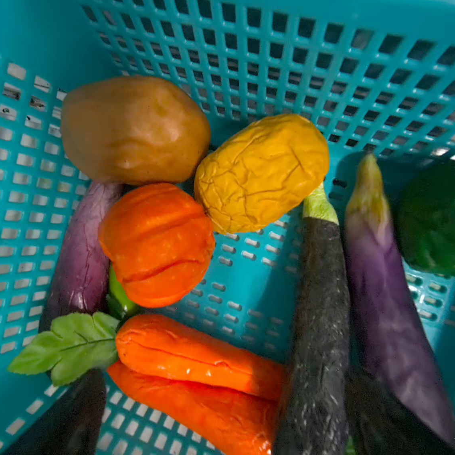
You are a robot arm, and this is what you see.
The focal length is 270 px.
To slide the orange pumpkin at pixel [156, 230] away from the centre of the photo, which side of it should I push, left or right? Right.
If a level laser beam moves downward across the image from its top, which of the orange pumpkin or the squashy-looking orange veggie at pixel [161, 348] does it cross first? The orange pumpkin.
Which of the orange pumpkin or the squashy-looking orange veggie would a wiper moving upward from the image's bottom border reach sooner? The squashy-looking orange veggie.
